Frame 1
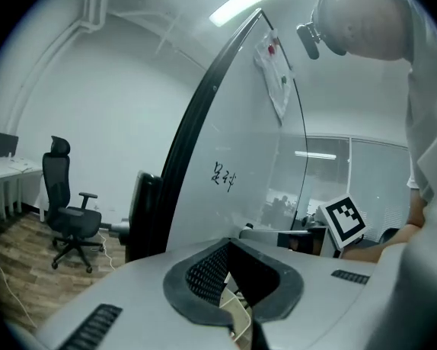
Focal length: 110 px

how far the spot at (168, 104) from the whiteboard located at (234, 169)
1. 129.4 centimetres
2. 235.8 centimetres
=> 1
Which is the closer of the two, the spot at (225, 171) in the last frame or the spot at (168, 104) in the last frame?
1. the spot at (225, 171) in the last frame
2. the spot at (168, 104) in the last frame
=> 1
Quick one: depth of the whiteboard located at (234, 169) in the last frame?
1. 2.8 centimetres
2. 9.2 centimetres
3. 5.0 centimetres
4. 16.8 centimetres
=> 4
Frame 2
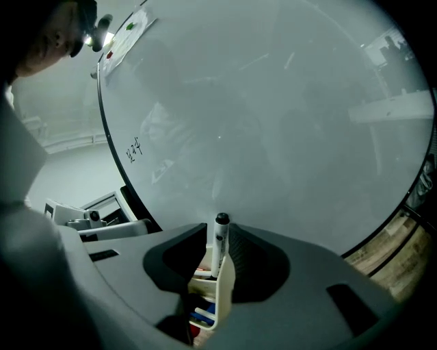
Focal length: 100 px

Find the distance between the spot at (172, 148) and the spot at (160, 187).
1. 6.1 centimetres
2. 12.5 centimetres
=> 1
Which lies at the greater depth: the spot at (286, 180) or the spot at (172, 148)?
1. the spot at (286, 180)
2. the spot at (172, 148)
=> 2
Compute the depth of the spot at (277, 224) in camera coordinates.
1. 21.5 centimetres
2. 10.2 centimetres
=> 2
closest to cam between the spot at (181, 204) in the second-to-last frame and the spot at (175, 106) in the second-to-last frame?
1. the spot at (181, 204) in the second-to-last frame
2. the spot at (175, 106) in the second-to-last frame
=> 1
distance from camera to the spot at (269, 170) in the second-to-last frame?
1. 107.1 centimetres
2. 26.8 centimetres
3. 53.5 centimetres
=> 2
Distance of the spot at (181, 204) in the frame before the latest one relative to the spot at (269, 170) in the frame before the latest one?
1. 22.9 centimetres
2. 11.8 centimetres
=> 1
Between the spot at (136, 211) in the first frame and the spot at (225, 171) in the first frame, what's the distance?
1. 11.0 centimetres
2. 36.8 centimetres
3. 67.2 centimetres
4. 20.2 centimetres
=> 1
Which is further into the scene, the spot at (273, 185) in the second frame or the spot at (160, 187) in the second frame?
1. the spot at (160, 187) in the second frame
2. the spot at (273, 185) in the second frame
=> 1
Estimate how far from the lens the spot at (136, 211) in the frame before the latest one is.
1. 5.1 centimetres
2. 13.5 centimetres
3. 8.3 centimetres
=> 3
